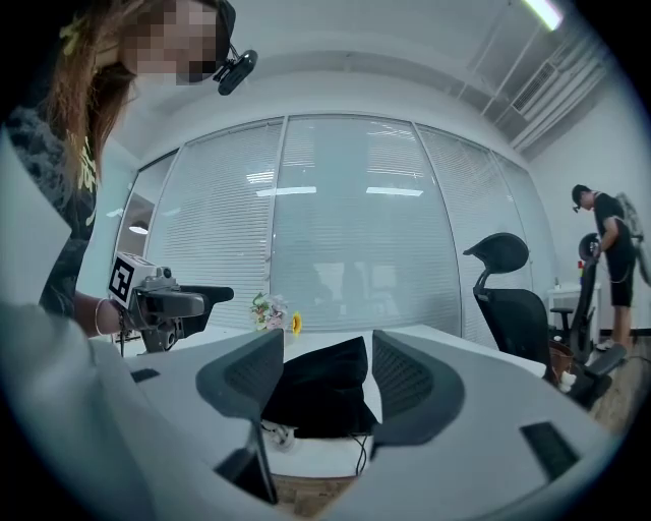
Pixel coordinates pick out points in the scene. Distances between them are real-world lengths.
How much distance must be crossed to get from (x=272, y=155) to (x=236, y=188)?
0.344 m

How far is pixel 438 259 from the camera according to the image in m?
0.772

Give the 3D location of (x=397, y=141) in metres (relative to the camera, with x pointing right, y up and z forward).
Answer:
(0.542, 0.884, 0.953)

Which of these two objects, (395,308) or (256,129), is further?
(256,129)

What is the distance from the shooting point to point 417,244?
2.599ft

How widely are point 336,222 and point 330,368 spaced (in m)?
0.699

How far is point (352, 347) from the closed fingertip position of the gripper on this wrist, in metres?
0.278

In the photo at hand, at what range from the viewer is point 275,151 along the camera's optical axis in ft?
3.070

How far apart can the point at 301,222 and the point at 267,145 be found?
73.3cm

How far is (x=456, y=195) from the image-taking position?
85.6 centimetres

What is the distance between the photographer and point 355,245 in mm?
794

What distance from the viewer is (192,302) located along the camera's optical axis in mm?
147

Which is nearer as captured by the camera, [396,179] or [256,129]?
[396,179]

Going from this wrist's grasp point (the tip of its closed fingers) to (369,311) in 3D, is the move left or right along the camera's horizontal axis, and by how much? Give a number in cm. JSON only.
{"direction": "right", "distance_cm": 22.3}

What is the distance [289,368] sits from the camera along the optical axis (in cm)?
25.2

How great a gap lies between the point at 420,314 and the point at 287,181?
1.090 meters

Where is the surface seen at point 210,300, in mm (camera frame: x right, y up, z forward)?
(-205, -77, 225)

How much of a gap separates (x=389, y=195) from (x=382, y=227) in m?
0.219

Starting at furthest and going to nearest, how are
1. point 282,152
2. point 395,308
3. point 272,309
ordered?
point 282,152
point 395,308
point 272,309

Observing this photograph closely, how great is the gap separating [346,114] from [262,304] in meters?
1.509

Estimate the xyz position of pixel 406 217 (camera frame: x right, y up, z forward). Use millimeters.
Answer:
(467, 232, 825)

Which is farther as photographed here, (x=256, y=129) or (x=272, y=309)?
(x=256, y=129)

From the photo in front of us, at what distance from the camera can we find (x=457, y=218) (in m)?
0.817

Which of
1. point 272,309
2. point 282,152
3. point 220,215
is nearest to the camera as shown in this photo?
point 272,309

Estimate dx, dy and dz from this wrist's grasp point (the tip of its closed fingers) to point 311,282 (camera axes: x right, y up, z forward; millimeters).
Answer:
(-68, -76, 651)

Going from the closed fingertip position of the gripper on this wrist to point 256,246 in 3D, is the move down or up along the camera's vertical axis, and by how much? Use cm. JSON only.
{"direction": "up", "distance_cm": 10.7}

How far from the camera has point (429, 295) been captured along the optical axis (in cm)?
73.7
